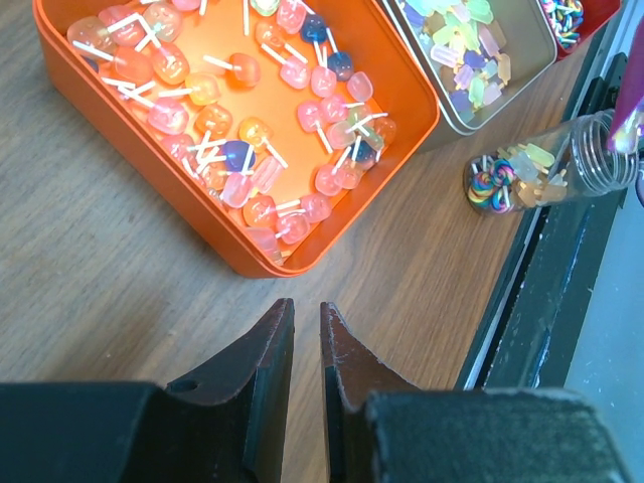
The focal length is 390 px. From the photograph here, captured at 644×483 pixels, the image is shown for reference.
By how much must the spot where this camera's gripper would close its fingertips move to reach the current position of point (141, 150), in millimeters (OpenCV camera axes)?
(-87, -73, 51)

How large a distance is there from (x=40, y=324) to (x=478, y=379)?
1.125 feet

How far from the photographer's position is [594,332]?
1.511 feet

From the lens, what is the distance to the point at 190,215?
0.23 meters

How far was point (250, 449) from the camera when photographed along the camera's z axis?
0.06 m

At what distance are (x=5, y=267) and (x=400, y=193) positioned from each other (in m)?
0.27

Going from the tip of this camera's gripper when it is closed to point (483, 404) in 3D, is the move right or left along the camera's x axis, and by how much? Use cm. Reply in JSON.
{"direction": "right", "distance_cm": 2.1}

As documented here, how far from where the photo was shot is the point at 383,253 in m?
0.32

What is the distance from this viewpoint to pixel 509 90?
399 mm

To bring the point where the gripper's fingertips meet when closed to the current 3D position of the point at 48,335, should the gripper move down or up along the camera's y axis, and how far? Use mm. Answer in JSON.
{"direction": "down", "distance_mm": 23}

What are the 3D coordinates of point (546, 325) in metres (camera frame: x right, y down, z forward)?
(0.235, 0.087, 0.418)

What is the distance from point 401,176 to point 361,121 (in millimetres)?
62

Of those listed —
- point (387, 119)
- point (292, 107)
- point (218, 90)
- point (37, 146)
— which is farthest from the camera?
point (387, 119)

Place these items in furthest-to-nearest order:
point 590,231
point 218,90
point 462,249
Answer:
1. point 590,231
2. point 462,249
3. point 218,90

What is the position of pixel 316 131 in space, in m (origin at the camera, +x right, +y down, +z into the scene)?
(-0.009, -0.085, 0.295)

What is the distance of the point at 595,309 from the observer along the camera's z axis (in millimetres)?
467

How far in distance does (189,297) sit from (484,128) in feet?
1.09

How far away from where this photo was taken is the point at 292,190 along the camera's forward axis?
28.0 centimetres

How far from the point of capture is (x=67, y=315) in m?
0.21

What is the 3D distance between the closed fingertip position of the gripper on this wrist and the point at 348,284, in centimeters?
15.4

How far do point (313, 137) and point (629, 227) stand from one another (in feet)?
1.61

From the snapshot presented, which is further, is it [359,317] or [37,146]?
[359,317]

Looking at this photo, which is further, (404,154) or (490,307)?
(490,307)

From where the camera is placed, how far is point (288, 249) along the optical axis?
273 mm

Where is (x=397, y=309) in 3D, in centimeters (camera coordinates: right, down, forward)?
(5.7, 5.3, 32.3)

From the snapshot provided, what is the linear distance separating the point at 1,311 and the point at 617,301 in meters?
0.61

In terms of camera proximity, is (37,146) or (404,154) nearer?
(37,146)
